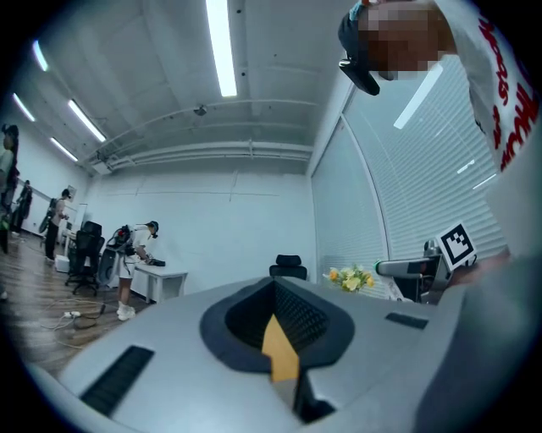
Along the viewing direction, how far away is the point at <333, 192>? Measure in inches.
Looks like 46.6 inches.
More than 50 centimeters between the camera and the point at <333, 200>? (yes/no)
yes
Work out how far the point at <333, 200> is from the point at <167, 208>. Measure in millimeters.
Just about 2557 millimeters.
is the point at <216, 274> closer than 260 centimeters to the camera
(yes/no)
yes
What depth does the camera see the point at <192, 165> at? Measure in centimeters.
221.8 centimeters, roughly.
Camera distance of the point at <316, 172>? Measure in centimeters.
Somewhere near 165.2 centimeters.
